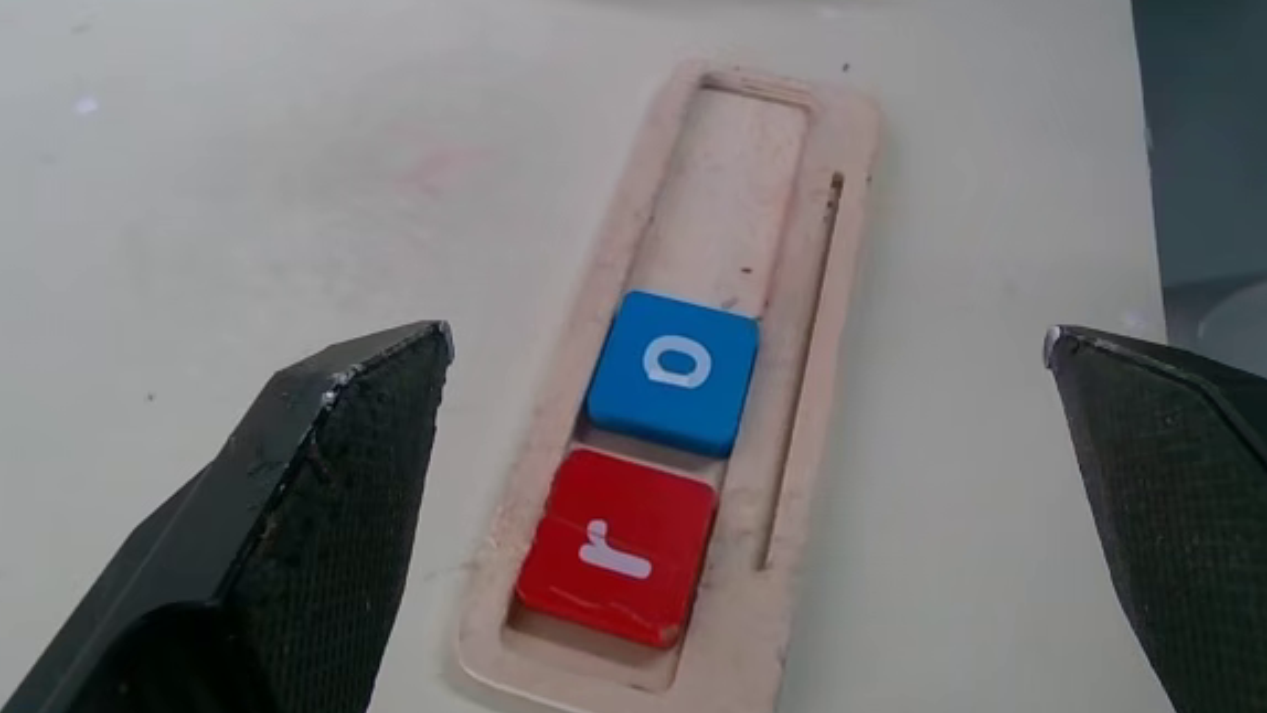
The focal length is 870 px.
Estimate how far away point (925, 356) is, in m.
0.195
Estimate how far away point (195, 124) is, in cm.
22.0
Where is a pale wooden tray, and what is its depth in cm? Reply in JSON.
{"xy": [742, 195], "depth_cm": 21.4}
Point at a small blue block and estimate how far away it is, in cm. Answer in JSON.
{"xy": [678, 360], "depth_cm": 18.2}
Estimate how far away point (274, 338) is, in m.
0.186
